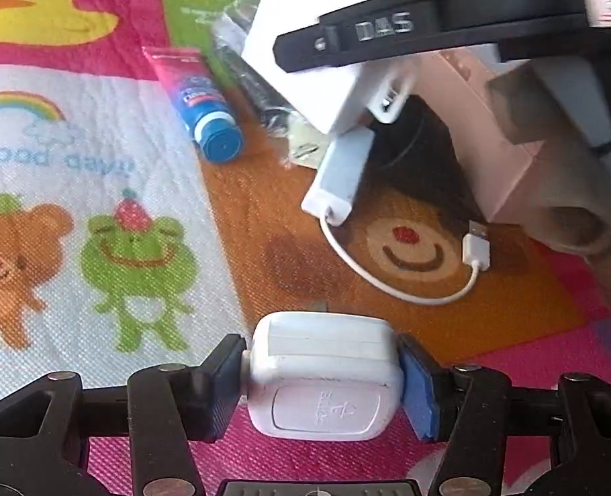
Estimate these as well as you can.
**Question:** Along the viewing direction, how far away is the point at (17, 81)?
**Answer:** Around 9.1 inches

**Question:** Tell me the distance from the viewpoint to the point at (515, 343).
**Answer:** Around 9.0 inches

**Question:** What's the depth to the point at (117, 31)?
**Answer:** Around 12.2 inches

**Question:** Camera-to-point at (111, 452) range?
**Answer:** Around 5.3 inches

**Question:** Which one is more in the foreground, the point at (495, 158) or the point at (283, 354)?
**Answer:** The point at (283, 354)

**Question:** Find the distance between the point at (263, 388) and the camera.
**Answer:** Around 4.7 inches

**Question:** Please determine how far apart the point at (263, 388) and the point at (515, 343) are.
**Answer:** Around 6.1 inches

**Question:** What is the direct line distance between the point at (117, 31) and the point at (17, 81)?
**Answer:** Around 4.0 inches

